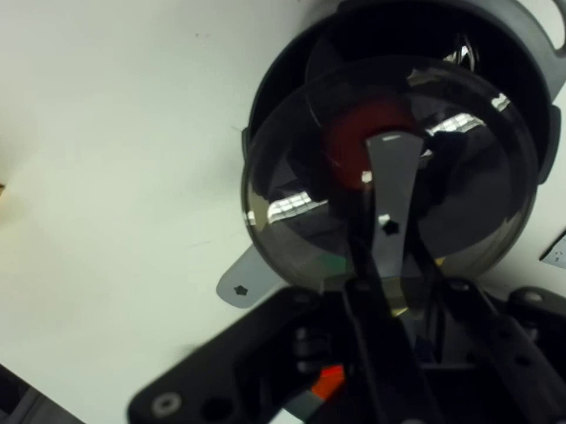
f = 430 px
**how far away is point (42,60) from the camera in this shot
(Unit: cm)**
27.3

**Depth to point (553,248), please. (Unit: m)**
0.279

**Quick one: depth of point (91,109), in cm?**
28.8

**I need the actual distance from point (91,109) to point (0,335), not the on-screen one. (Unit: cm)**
34.9

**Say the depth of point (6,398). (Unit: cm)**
202.0

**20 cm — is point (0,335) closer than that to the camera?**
No.

